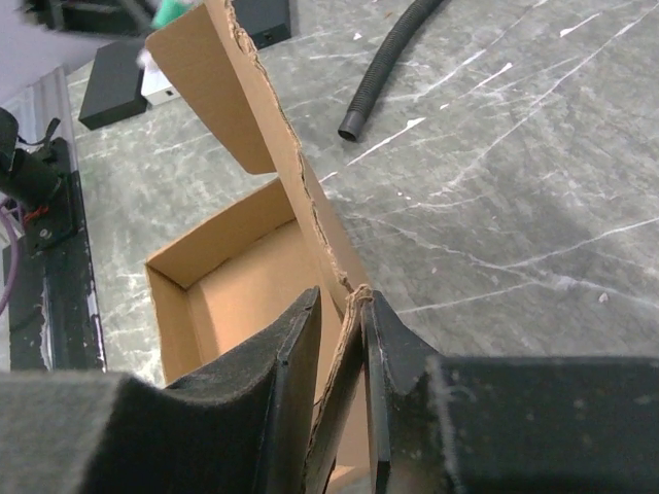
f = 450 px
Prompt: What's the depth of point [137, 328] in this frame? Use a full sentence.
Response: Point [137, 328] sits 49.9 centimetres from the camera.

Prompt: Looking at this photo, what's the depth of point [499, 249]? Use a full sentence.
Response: Point [499, 249] is at a depth of 39.4 centimetres.

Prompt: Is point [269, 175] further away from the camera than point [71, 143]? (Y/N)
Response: N

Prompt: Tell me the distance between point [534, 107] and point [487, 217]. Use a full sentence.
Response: distance from point [534, 107] to point [487, 217] is roughly 13.6 centimetres

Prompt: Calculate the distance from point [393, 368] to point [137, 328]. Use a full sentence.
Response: The direct distance between point [393, 368] and point [137, 328] works out to 47.9 centimetres.

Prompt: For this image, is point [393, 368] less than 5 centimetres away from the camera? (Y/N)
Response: N

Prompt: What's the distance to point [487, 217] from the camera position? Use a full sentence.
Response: The distance between the lens and point [487, 217] is 41.1 centimetres.

